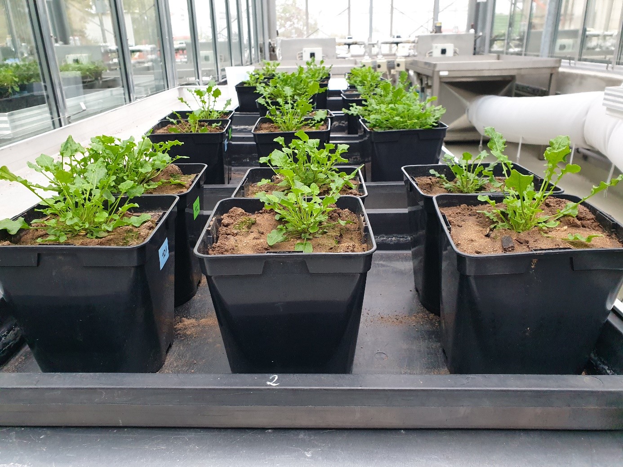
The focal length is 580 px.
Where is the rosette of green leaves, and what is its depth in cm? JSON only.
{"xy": [121, 160], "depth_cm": 75.6}
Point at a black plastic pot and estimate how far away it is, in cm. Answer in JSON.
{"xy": [287, 301], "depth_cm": 59.7}
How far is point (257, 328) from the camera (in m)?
0.612
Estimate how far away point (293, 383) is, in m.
0.545
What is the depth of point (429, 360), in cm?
70.1
